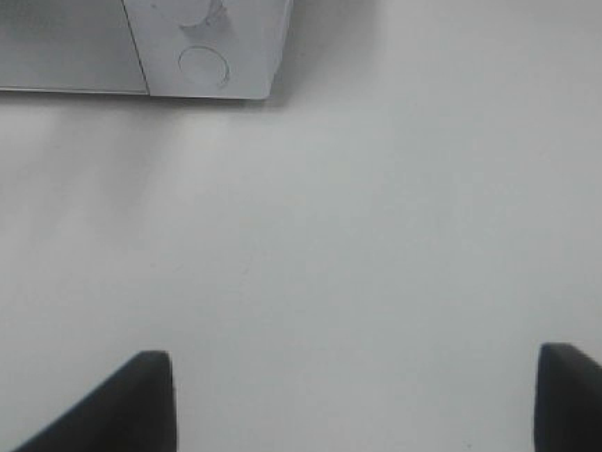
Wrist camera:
Of point (269, 416) and point (46, 86), the camera is farther from point (46, 86).
Seen from the camera, point (533, 367) lies at a depth of 15.1 inches.
The estimated depth of point (549, 150) from the camera is 19.6 inches.
Relative to the camera, point (135, 17) sits at a depth of 19.1 inches.
In camera coordinates, point (66, 84) has a depth of 21.2 inches.
Along the camera's viewing axis, point (351, 340) is 15.9 inches out.
The vector from point (66, 84) to point (533, 367) has a length of 15.3 inches.
